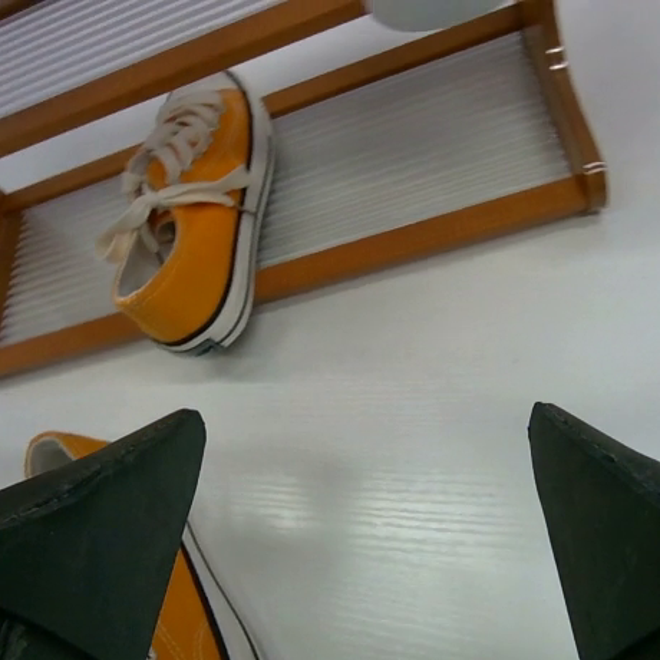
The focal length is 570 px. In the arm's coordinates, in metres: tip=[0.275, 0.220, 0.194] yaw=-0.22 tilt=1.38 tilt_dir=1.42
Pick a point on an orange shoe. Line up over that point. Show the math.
Orange shoe: pixel (182, 244)
Going straight down, the gripper lands at: (484, 535)
Offset right in the image ≈ -0.146 m
Offset up in the image ≈ 0.158 m
Image right, in the arm's axes = (cos(yaw), sin(yaw)) = (cos(-0.22), sin(-0.22)) = (0.976, -0.218)
Image up, in the arm's axes = (-sin(yaw), cos(yaw)) = (0.218, 0.976)
Move = offset right × image right + offset up × image up = -0.146 × (0.976, -0.218) + 0.158 × (0.218, 0.976) = (-0.108, 0.186) m
Target = tip + move = (0.275, 0.220) + (-0.108, 0.186) = (0.167, 0.406) m
Distance to move = √((-0.108)² + 0.186²) = 0.215 m
Lined up already (within 0.02 m)? 0.215 ≥ 0.02, so no
